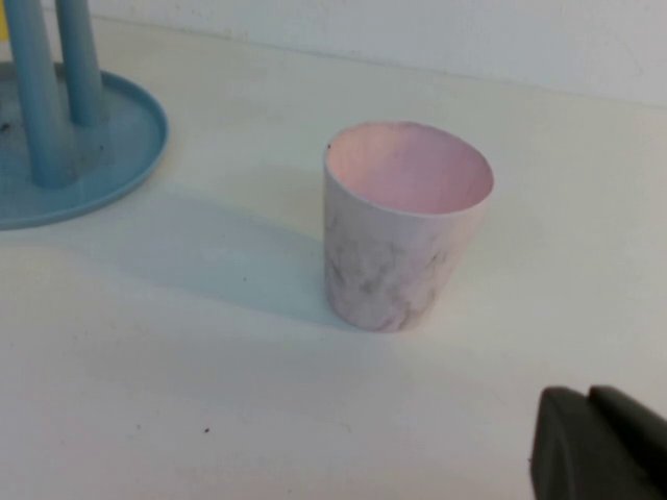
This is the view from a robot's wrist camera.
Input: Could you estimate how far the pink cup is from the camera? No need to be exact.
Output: around 13 inches
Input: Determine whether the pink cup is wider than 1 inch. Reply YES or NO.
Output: YES
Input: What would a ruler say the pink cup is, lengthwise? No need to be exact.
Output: around 4 inches
